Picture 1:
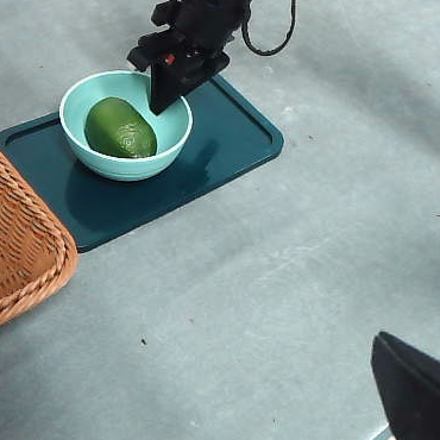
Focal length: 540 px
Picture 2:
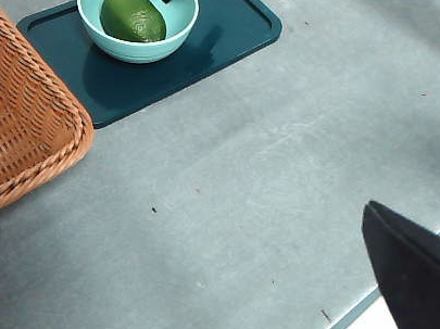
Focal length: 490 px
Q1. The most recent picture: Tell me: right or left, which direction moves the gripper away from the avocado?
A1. Right

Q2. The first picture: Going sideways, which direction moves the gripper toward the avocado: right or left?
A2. Left

